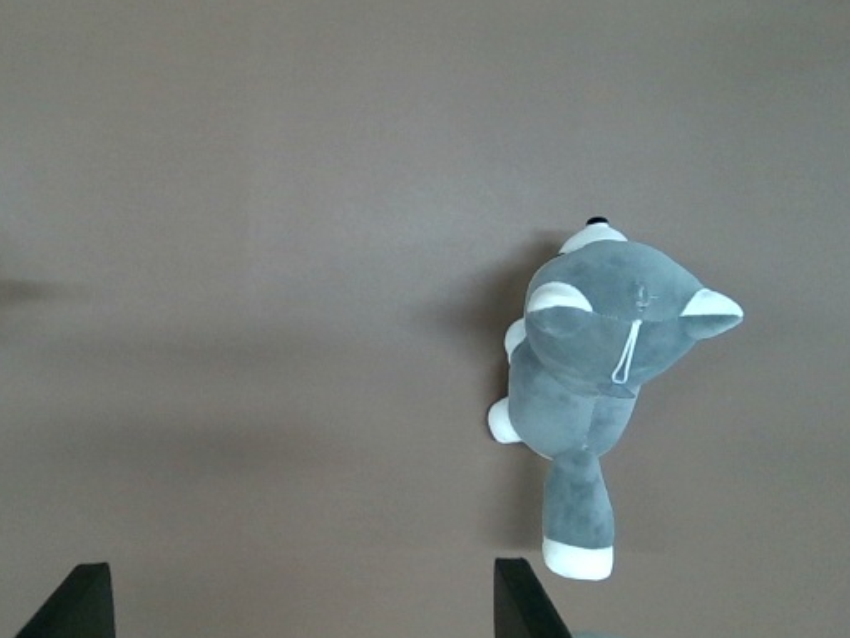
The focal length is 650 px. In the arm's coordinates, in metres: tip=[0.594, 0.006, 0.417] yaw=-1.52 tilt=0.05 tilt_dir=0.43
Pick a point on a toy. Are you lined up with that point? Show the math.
Toy: pixel (616, 310)
Going straight down, the gripper lands at: (339, 368)
Offset right in the picture ≈ 0.184 m
Offset up in the picture ≈ 0.056 m
Picture right, in the arm's axes = (cos(yaw), sin(yaw)) = (cos(-1.52), sin(-1.52)) = (0.051, -0.999)
Picture up, in the arm's axes = (-sin(yaw), cos(yaw)) = (0.999, 0.051)
Move = offset right · picture right + offset up · picture up = 0.184 · (0.051, -0.999) + 0.056 · (0.999, 0.051) = (0.065, -0.181) m
New position = tip + move = (0.594, 0.006) + (0.065, -0.181) = (0.659, -0.175) m
Length of the move = √(0.065² + (-0.181)²) = 0.192 m
Lined up (within 0.02 m)? 0.192 ≥ 0.02, so no
